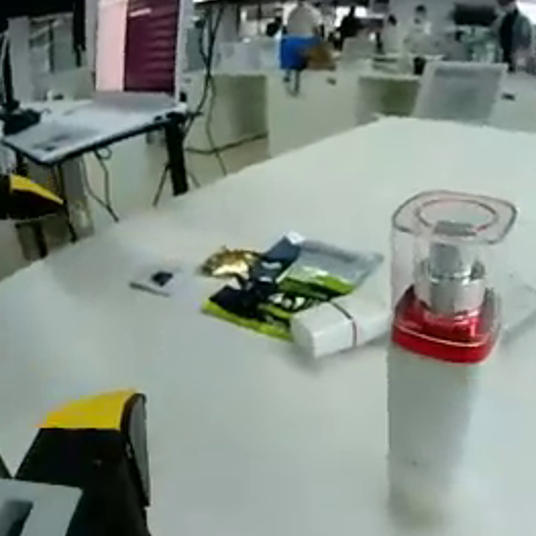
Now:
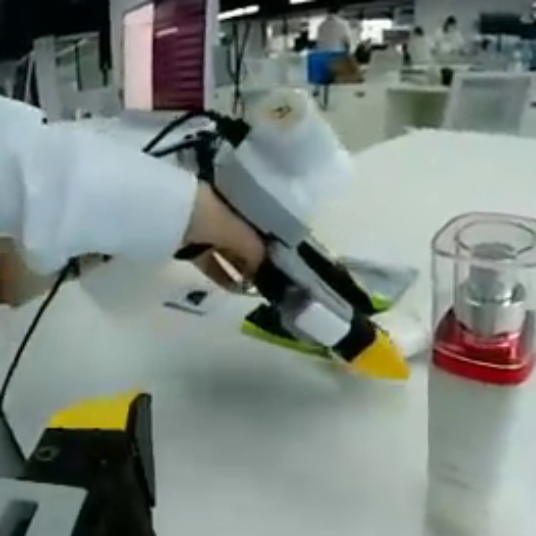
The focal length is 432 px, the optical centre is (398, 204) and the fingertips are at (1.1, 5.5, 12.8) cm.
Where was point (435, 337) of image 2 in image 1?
[394, 315]
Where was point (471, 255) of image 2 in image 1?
[432, 232]
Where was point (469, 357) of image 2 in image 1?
[428, 335]
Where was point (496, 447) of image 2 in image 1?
[455, 427]
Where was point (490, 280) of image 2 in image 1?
[450, 257]
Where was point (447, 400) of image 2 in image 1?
[406, 378]
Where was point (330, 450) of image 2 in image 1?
[294, 433]
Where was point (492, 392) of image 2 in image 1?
[451, 370]
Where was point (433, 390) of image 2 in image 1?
[392, 370]
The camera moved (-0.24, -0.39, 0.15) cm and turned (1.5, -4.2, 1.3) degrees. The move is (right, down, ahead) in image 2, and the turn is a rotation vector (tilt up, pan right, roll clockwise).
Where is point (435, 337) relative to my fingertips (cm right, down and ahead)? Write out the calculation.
In image 1: (394, 315)
Lens distortion: too large to triangulate
Depth by eye: about 15.3 cm
Right of the camera: about 1.4 cm
Down from the camera: about 4.9 cm
From the fingertips = (right, down, depth) - fingertips = (1.4, 4.9, 15.3) - (1.1, 5.5, 12.8) = (0.3, -0.6, 2.5) cm
Between the fingers? no
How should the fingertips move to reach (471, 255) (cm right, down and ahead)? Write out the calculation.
In image 1: (432, 232)
Lens distortion: too large to triangulate
Depth by eye: about 13.6 cm
Right of the camera = (x - centre x) * depth / focal length = (471 - 398) * 13.6 / 432 = 2.3 cm
Down from the camera = (y - centre y) * depth / focal length = (255 - 204) * 13.6 / 432 = 1.6 cm
From the fingertips = (right, down, depth) - fingertips = (2.3, 1.6, 13.6) - (1.1, 5.5, 12.8) = (1.2, -3.9, 0.8) cm
Between the fingers? no
